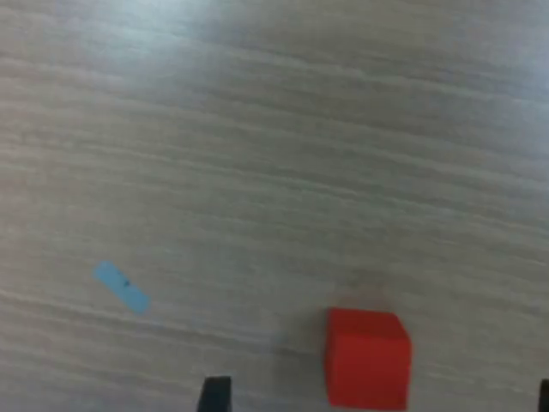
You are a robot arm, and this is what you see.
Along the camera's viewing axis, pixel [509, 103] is 184 mm out.
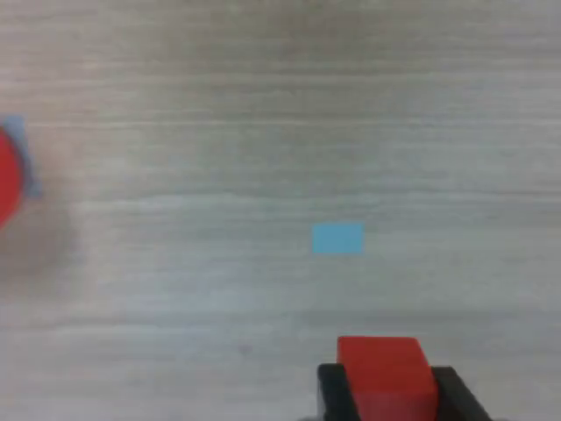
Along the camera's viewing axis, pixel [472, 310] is 307 mm out.
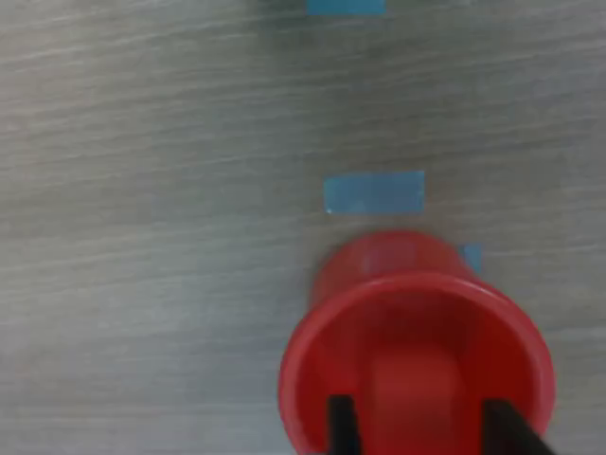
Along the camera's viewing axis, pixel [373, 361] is 265 mm out.
